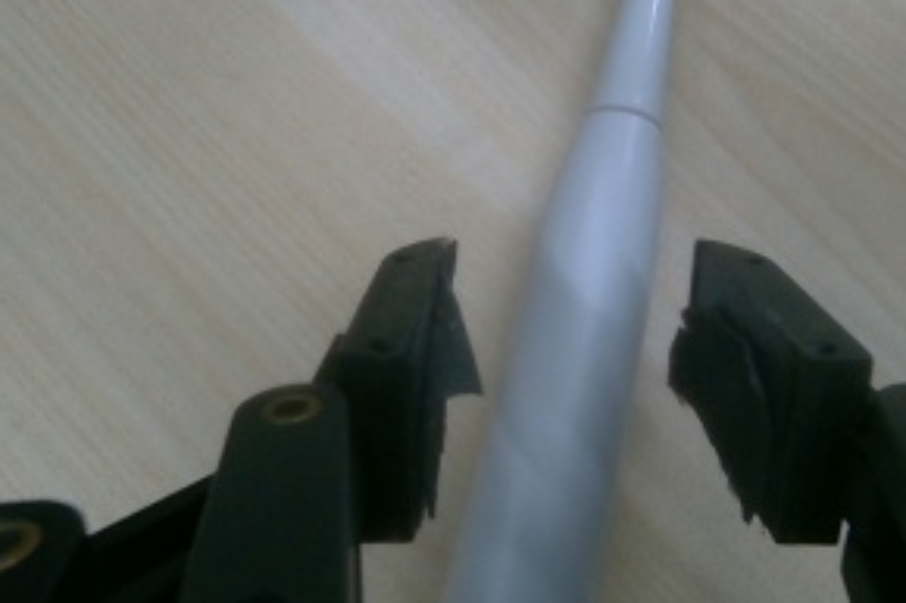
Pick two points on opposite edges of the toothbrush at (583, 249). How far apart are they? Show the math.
Real size ≈ 2.3 cm
Opposite edges: (538, 238), (650, 266)
Size in the image = √((650 − 538)² + (266 − 238)²) = 115 px
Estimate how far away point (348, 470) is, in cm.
6.0
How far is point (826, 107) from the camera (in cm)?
15.7
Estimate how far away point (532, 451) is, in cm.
11.7
